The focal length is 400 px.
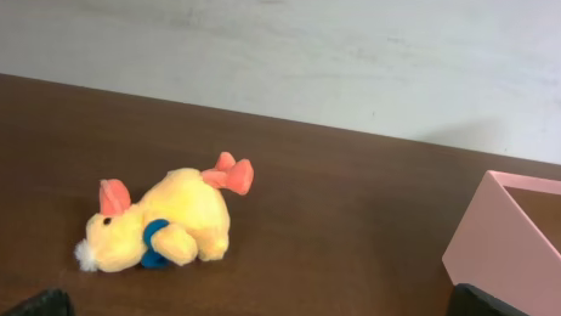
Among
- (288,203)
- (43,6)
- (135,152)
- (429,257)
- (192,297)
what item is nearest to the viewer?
(192,297)

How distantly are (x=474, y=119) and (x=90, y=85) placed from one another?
1.949ft

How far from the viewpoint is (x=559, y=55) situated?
0.564 metres

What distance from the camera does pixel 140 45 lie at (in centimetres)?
57.4

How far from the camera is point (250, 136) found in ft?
1.801

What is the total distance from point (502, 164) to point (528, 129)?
0.227ft

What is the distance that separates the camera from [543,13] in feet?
1.769

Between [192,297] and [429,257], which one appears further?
[429,257]

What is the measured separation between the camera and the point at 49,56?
58.7 centimetres

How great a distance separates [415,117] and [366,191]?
0.659 ft

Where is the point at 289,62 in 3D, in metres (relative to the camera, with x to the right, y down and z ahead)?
(0.012, -0.138, 0.578)

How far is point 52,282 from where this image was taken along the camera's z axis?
284 millimetres

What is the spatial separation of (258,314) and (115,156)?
0.866 ft

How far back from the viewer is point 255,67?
582 millimetres

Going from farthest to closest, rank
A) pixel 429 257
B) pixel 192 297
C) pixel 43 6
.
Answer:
pixel 43 6
pixel 429 257
pixel 192 297

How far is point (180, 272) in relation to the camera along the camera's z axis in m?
0.315

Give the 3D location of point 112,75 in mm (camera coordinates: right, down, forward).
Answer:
(-259, -126, 596)

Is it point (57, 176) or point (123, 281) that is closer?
point (123, 281)

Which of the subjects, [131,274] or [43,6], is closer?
[131,274]

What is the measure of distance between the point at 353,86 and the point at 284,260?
0.330 m

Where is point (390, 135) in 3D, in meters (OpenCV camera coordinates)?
(0.172, -0.035, 0.630)

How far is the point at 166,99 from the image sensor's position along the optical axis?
2.006 ft

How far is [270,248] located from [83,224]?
0.556 ft
